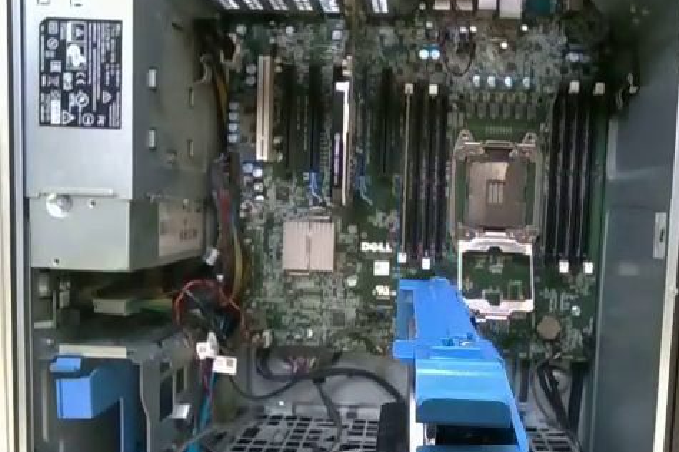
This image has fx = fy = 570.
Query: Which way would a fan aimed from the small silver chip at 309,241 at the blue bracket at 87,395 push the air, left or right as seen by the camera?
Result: Left.
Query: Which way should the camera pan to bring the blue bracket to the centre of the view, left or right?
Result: Left.
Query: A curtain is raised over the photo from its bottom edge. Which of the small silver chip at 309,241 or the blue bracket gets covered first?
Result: The blue bracket.
